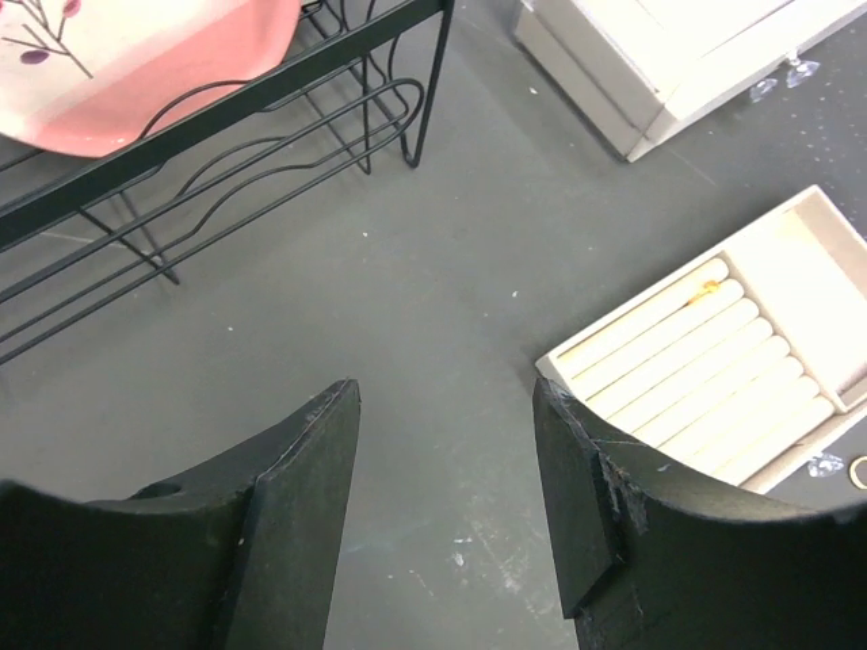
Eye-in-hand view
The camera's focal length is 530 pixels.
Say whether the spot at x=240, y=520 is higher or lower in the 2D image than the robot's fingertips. Lower
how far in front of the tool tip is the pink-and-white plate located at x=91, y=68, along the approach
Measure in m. 0.219m
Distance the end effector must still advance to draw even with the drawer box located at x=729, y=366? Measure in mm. 116mm
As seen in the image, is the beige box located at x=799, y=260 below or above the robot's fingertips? Above
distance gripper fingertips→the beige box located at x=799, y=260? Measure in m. 0.341m
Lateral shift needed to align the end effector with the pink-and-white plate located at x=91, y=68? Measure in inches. Left: 7.9in
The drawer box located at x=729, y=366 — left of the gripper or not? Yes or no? No
